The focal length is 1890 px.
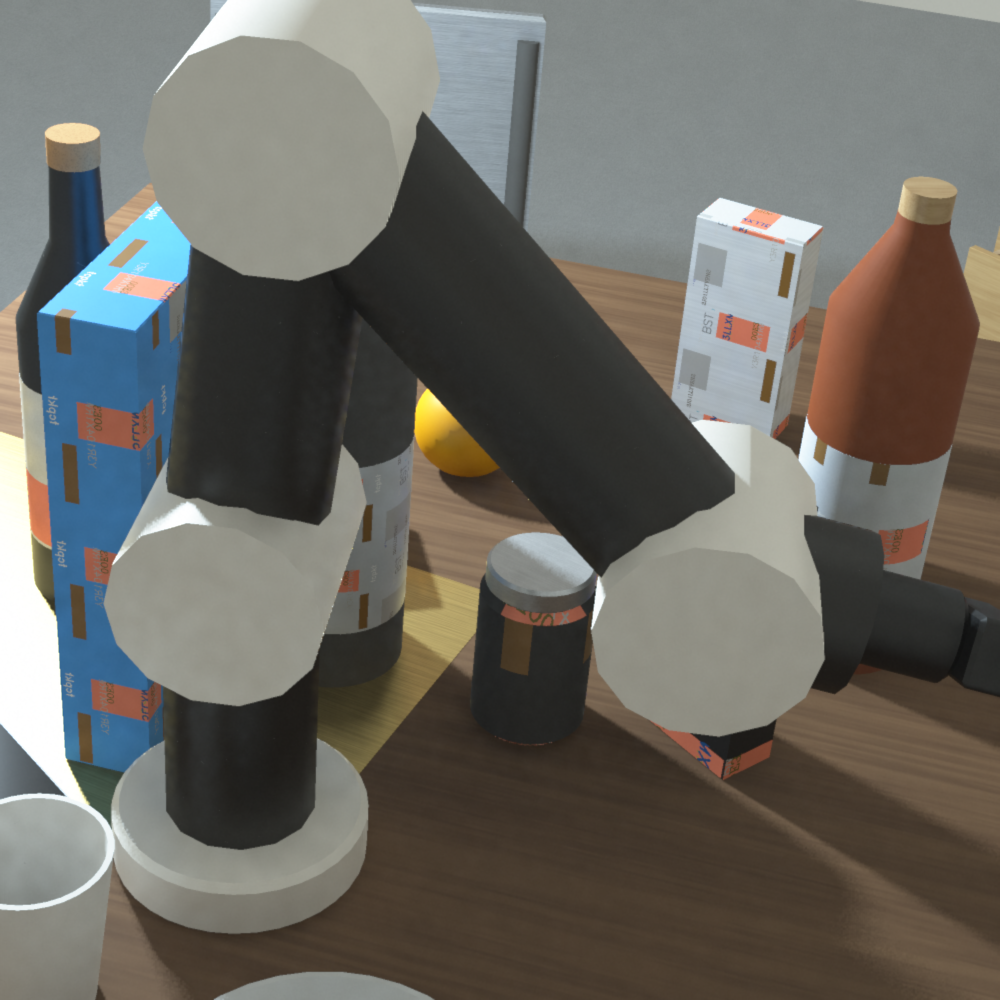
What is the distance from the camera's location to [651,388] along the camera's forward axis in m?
0.835

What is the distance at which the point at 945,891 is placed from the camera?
1032 millimetres

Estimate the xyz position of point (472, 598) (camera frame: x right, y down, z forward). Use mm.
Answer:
(-18, 64, 1229)

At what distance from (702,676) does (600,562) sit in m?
0.068

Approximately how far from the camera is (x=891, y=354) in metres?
1.071

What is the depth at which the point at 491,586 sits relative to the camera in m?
1.065

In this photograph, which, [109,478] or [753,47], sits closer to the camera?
[109,478]

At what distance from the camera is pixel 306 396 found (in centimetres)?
83.0

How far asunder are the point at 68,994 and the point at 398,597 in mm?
333

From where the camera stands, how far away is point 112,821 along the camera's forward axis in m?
0.984

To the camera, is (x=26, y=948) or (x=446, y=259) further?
(x=26, y=948)

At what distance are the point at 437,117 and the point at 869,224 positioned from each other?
1812 mm

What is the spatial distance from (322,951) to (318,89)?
45.2cm

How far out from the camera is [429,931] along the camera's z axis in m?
0.978

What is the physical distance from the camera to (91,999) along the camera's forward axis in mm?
915

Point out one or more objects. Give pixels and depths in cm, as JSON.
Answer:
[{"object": "box", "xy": [745, 316], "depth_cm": 138.0}]

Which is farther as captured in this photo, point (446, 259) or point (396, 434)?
point (396, 434)

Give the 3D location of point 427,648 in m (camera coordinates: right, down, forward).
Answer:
(-0.045, 0.093, 1.181)
